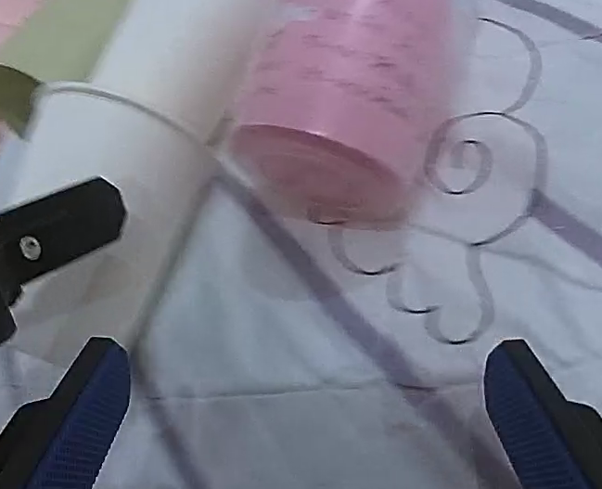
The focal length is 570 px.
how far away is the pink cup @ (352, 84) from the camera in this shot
13.9 cm.
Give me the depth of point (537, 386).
9.3 cm.
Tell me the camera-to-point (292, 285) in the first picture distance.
17.7 cm.
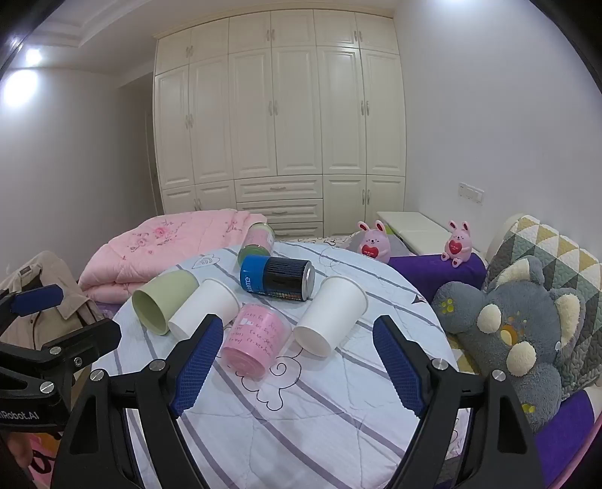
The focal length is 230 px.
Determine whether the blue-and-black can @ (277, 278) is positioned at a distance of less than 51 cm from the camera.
Yes.
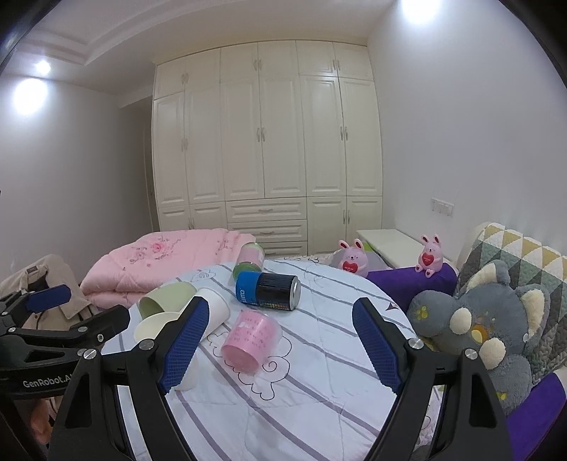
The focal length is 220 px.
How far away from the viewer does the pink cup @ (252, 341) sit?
24.4 cm.
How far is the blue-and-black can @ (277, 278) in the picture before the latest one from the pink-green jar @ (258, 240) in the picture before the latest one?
11.6 cm.
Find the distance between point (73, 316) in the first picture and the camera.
17.1 cm.
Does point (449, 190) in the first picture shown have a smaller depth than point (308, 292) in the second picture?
Yes.
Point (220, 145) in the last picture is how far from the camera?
190.4 cm.
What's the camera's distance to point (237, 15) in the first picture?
21.3 cm.
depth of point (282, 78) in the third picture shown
168.8 cm.
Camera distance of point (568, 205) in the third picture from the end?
14.3 cm.
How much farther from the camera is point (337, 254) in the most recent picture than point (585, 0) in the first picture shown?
127.5 cm.
